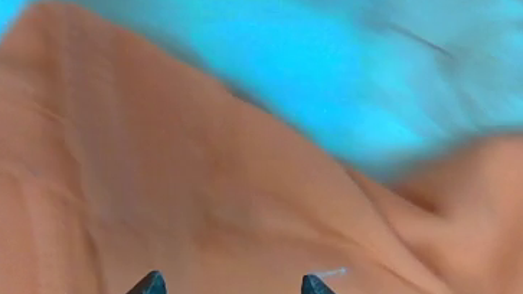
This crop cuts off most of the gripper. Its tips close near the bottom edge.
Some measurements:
**Along the tool's pointing axis, how far past the tip is the orange cloth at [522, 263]?**
5 cm.

**distance left right from fingers to the orange cloth?**
Right by 12 cm.

